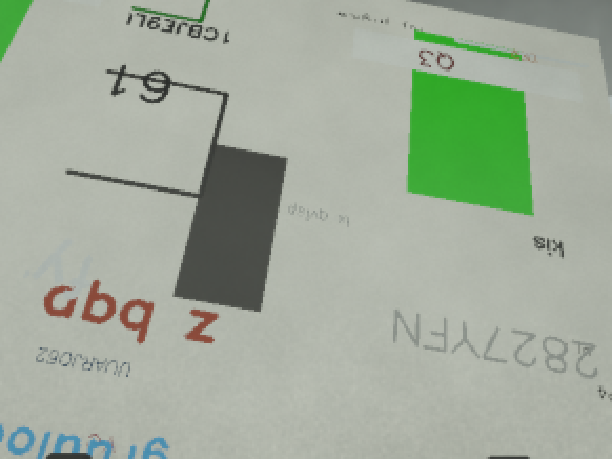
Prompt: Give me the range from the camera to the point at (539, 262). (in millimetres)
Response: 160

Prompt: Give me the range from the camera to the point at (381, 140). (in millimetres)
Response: 172

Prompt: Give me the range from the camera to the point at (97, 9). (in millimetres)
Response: 180

